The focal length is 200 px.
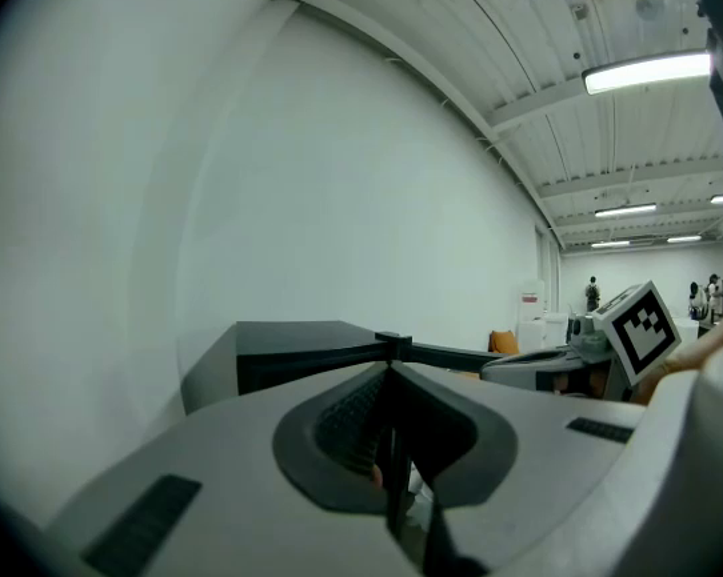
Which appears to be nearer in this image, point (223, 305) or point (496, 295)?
point (223, 305)

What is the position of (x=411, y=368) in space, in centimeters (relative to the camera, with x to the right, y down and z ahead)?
(2.6, 4.4, 10.5)

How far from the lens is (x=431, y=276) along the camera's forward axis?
1.11 m

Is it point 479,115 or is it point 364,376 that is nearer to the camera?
point 364,376

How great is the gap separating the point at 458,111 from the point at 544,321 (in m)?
2.47

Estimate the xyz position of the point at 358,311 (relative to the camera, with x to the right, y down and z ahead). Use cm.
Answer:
(-1.5, 9.6, 85.6)

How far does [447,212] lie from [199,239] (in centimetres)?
130.5

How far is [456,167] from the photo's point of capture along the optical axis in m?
1.26

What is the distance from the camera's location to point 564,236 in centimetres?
393.4

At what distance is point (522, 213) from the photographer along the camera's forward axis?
7.233ft

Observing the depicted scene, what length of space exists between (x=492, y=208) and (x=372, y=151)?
144.6 centimetres

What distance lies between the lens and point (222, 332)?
585mm

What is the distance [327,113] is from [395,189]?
1.622ft

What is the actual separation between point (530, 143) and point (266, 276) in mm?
2862

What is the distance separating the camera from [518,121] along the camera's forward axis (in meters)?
1.12

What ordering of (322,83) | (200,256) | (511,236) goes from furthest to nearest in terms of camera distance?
(511,236)
(322,83)
(200,256)

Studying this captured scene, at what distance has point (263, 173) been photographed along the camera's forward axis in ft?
2.01

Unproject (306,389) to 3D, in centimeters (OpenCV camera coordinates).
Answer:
(-2.4, 4.3, 8.1)

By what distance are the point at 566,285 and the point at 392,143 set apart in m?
7.15

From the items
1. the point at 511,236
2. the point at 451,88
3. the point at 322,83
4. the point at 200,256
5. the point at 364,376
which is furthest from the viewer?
the point at 511,236

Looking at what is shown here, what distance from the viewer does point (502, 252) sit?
172.4 centimetres

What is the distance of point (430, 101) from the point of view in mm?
1103

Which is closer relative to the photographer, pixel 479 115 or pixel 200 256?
pixel 200 256
